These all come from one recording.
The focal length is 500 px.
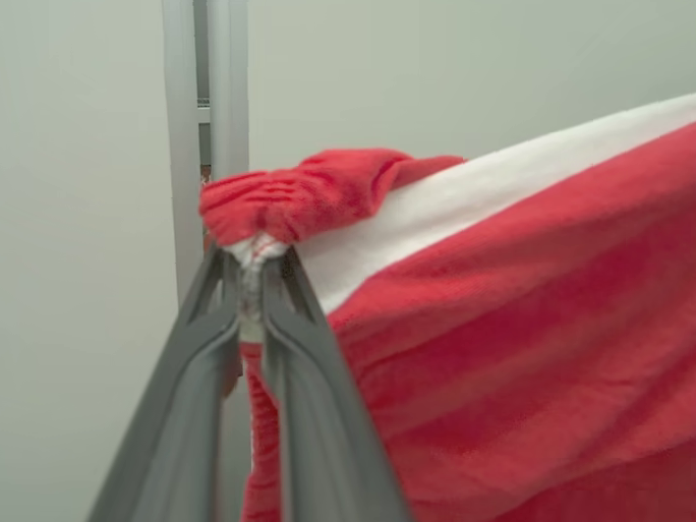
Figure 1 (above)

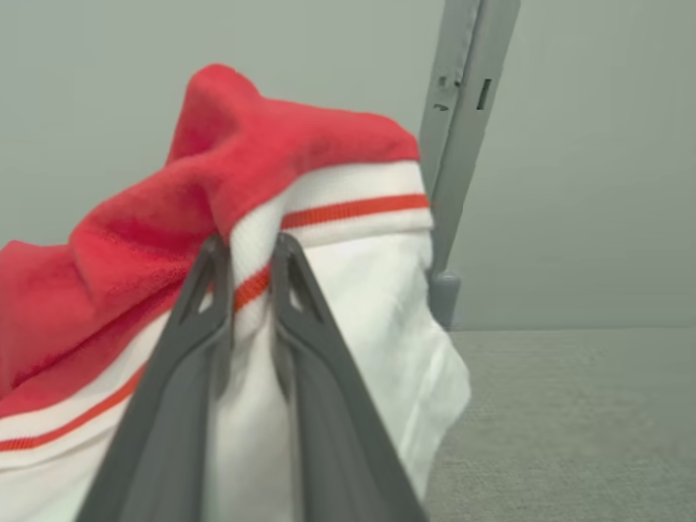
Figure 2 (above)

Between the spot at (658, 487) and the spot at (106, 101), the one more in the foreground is the spot at (658, 487).
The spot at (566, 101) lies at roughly 61cm from the camera.
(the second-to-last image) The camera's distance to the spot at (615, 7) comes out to 68cm.
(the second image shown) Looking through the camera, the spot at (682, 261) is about 78cm away.
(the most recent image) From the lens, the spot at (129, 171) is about 51cm away.
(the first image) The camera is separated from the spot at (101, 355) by 46cm.
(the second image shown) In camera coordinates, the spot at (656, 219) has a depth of 73cm.
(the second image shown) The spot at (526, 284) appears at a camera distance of 74cm.
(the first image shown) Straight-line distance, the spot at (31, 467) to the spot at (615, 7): 86cm.
